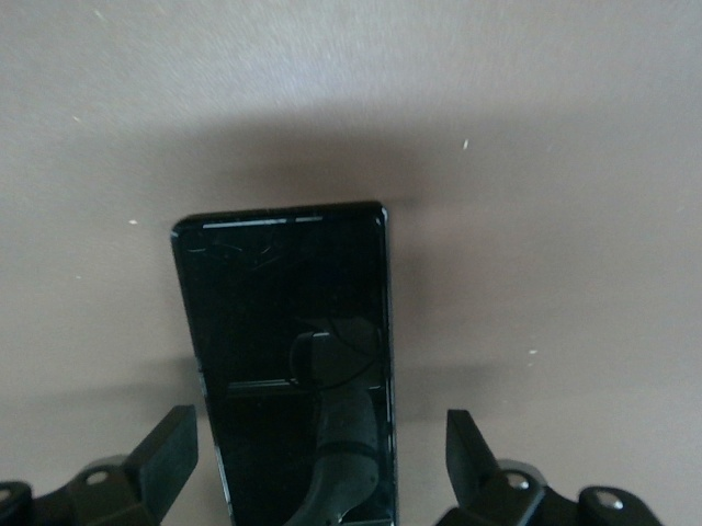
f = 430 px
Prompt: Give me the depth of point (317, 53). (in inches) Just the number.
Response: 5.0

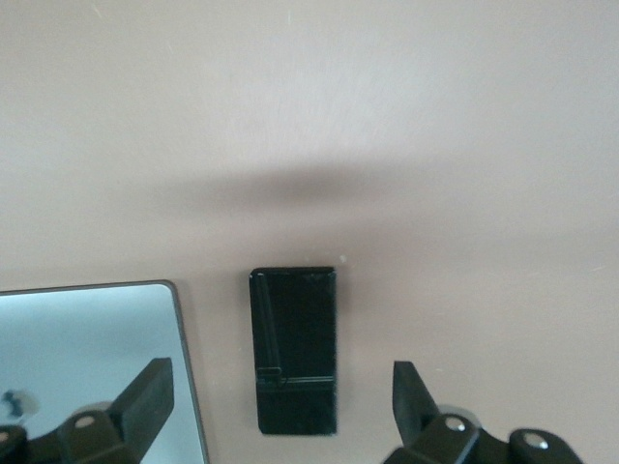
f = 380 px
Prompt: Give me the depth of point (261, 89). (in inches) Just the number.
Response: 11.2

